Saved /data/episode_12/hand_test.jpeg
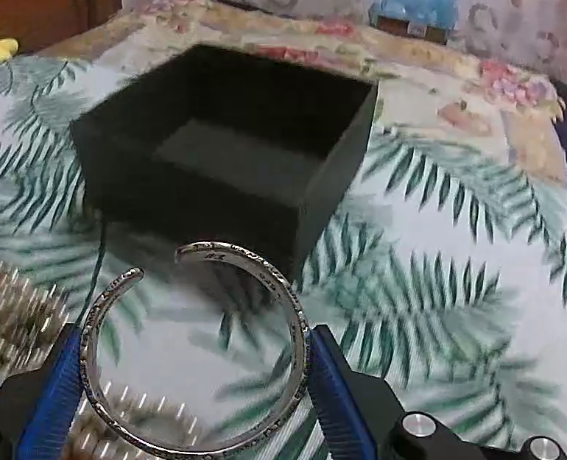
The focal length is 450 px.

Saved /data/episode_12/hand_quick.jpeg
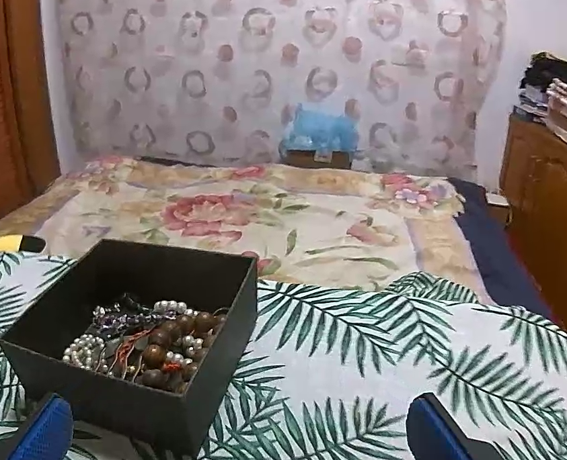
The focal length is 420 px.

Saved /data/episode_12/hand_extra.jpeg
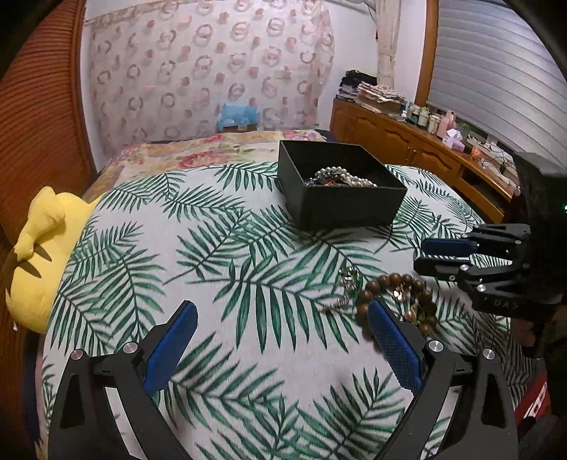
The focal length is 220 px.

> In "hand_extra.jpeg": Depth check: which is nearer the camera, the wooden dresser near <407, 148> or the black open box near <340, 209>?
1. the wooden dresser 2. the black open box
2
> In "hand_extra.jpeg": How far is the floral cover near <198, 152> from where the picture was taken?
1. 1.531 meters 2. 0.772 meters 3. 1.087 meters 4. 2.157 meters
3
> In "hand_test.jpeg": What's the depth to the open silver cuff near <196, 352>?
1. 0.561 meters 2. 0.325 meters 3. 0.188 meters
3
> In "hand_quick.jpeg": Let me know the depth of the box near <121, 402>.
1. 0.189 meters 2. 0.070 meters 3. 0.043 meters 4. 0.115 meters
1
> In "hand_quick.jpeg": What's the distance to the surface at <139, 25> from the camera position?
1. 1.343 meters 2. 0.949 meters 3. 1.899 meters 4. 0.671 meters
3
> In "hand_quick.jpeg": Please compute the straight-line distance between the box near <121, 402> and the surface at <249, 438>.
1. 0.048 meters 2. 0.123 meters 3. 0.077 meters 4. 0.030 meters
3
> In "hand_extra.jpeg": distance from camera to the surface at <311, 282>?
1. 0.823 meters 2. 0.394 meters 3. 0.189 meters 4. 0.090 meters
3
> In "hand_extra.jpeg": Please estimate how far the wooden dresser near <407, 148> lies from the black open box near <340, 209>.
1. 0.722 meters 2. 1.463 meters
2
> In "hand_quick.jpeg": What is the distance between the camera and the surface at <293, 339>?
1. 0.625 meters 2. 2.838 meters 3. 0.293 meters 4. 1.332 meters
3
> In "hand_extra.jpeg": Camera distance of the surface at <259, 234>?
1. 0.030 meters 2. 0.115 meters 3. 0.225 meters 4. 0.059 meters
3
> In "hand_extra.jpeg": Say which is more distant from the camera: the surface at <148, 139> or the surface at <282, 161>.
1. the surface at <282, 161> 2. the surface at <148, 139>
2
